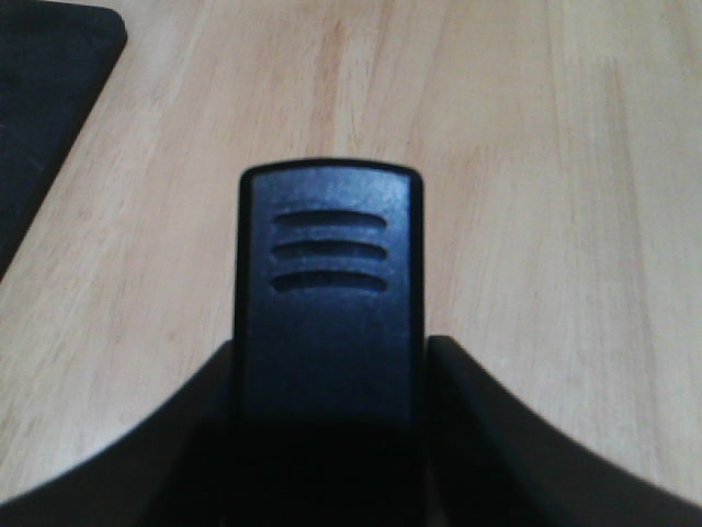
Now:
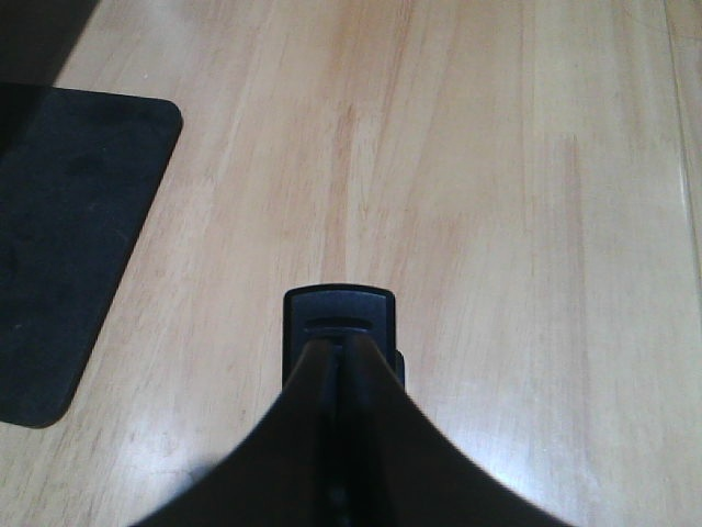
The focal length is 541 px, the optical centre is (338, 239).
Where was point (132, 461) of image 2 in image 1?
[28, 461]
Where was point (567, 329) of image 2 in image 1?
[621, 289]
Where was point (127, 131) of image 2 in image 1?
[55, 44]
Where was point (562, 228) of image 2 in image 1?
[606, 166]
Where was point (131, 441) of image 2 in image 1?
[27, 434]
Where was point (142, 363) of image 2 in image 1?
[51, 329]
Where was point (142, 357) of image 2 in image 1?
[52, 321]
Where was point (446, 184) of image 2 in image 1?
[459, 113]
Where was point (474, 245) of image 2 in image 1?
[496, 184]
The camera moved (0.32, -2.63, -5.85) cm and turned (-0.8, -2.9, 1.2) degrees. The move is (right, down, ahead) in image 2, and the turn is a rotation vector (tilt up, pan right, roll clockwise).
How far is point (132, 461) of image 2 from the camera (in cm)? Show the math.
In image 1: (28, 461)
Lens distortion: small
With the camera's turn undone = (28, 461) rotated by (0.8, 2.9, -1.2) degrees = (69, 452)
Disparity in x = 69 - 132 = -63 px
Pixels from centre = 69 - 338 = -269 px
Depth = (focal length * move right - pixels from centre * move ahead) / disparity = (541 * 0.32 - (-269) * (-5.85)) / (-63) = (173.12 - 1573.65) / (-63) = -1400.53 / (-63) = 22.2 cm
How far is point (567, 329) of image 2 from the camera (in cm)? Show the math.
In image 1: (621, 289)
Lens distortion: small
With the camera's turn undone = (621, 289) rotated by (0.8, 2.9, -1.2) degrees = (657, 276)
Disparity in x = 657 - 567 = 90 px
Pixels from centre = 657 - 338 = 319 px
Depth = (focal length * move right - pixels from centre * move ahead) / disparity = (541 * 0.32 - 319 * (-5.85)) / 90 = (173.12 - (-1866.15)) / 90 = 2039.27 / 90 = 22.7 cm
